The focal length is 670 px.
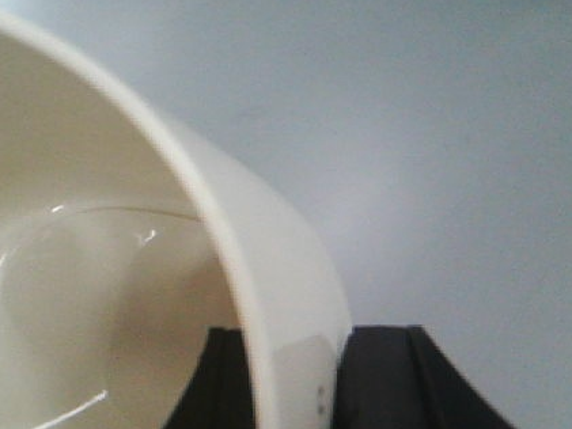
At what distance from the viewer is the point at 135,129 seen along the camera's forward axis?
151 millimetres

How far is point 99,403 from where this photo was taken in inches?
7.51

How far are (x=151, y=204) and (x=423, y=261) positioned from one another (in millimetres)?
1113

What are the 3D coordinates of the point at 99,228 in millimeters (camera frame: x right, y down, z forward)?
(-50, 4, 186)

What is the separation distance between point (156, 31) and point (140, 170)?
1.718 metres

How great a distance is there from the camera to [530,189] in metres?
1.336

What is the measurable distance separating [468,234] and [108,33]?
3.615 feet

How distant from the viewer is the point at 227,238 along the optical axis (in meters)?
0.096

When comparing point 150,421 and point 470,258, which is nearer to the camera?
point 150,421

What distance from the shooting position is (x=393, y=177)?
1391 mm

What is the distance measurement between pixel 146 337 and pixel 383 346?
3.75 inches

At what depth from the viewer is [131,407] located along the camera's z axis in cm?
18.9

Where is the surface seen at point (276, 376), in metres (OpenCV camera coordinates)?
(-0.001, 0.021, 0.088)

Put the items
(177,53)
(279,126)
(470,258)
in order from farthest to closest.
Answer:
(177,53), (279,126), (470,258)

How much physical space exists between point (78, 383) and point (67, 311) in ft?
0.067

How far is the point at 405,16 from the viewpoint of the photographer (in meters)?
1.739

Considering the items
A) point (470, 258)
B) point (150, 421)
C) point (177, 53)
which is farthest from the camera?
point (177, 53)

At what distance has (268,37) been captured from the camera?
1.735 m

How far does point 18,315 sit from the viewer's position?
18.9cm

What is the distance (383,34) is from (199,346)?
1.612m

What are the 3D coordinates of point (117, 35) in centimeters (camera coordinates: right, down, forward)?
(-44.1, -47.1, 179.5)

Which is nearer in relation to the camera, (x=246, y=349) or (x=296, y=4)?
(x=246, y=349)
